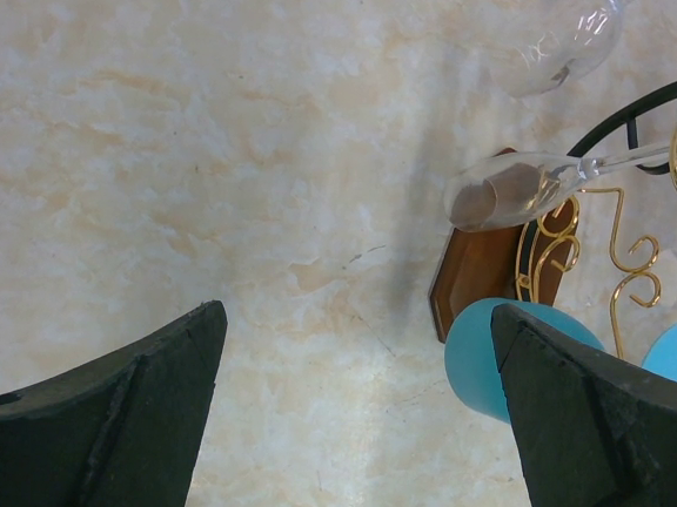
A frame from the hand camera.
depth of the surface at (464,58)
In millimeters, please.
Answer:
473 millimeters
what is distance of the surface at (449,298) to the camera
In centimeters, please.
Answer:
44.6 centimeters
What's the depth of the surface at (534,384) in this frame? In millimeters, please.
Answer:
112 millimeters
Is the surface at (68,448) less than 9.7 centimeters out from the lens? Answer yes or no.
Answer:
yes
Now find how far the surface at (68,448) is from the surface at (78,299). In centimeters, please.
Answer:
33.6 centimeters
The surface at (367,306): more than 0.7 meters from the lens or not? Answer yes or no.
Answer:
no
